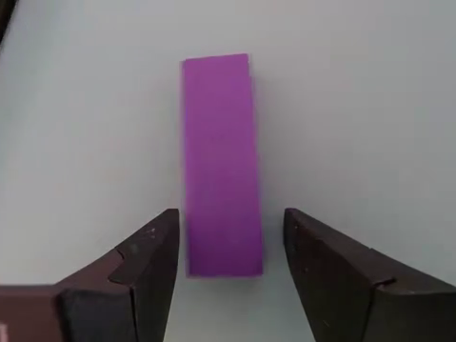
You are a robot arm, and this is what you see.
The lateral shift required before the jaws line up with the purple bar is 0.4 centimeters to the left.
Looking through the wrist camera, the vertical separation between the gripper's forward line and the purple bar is 2.5 centimeters up.
